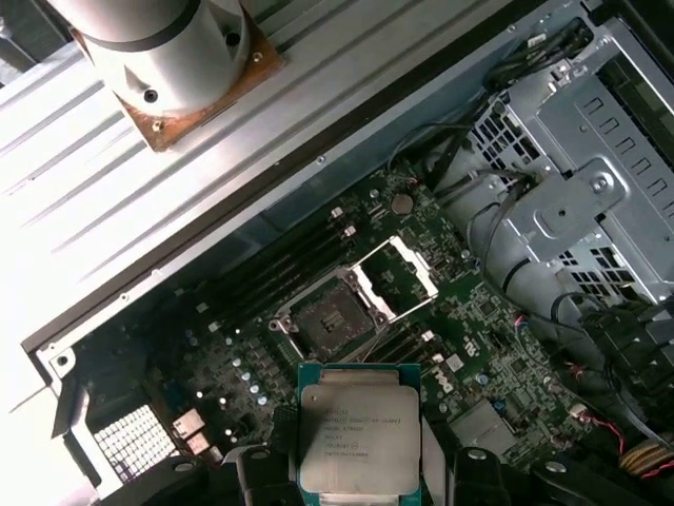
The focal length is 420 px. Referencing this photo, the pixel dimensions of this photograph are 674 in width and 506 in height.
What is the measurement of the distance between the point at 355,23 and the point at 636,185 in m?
0.300

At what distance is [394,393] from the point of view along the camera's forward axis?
15.0 cm

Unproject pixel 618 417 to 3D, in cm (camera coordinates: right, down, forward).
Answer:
(24.6, 13.9, 35.8)

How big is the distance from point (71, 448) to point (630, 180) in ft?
1.367

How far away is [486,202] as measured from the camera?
0.402 metres

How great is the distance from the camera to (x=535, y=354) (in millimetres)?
377

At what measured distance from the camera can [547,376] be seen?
1.233ft

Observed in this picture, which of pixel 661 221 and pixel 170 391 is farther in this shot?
pixel 170 391

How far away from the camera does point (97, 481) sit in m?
0.246

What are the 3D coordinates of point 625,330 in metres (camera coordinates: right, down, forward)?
(0.213, 0.054, 0.303)

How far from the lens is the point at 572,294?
365 millimetres

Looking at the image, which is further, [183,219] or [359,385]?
[183,219]

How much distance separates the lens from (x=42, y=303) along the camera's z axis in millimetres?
412

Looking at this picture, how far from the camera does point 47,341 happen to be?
23.7 centimetres

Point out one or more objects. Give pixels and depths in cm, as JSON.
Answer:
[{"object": "socket", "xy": [326, 314], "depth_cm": 38.0}, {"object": "cpu", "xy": [358, 439], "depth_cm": 14.8}]

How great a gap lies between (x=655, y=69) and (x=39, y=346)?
39.2cm

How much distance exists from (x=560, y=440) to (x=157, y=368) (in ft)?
1.190
